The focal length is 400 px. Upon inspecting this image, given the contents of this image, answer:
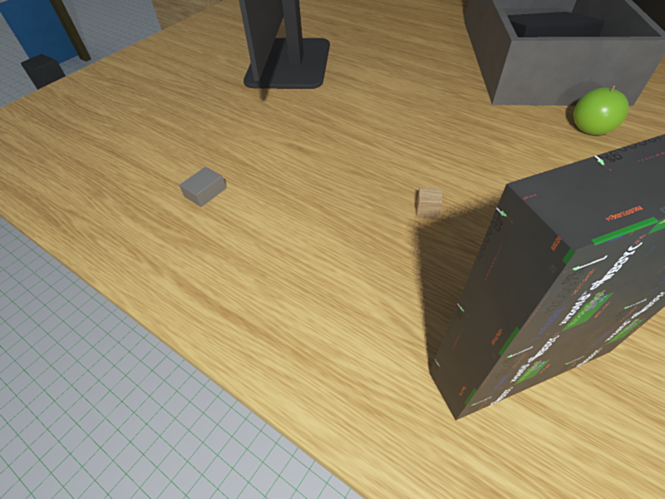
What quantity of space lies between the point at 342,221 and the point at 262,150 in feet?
0.734

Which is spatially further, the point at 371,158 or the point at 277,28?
the point at 277,28

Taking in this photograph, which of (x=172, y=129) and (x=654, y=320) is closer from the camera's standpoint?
(x=654, y=320)

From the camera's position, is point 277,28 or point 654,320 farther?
point 277,28

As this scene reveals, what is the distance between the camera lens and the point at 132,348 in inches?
52.13

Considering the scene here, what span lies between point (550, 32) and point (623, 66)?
0.539ft

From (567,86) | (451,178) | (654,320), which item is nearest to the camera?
(654,320)

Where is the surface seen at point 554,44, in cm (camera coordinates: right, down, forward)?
(37.7, -34.7, 67.4)

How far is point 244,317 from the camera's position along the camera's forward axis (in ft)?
1.615

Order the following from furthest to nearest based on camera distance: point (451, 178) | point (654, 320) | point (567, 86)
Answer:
point (567, 86) > point (451, 178) > point (654, 320)

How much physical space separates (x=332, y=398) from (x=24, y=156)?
0.702 meters

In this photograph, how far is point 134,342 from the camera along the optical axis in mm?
1337

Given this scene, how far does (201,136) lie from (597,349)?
0.682 meters

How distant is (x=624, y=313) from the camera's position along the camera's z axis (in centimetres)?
33.1

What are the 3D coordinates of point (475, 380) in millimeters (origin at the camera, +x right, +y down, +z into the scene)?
(121, 110, 335)

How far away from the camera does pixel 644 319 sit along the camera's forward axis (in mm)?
381

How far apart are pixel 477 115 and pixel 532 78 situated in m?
0.110

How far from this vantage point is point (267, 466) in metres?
1.088

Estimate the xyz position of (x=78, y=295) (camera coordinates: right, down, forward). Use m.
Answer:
(-0.935, 0.170, 1.463)

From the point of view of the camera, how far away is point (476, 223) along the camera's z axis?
577 mm

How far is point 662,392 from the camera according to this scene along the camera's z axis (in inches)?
16.49

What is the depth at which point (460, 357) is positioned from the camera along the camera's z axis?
351mm

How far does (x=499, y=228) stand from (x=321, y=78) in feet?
2.277
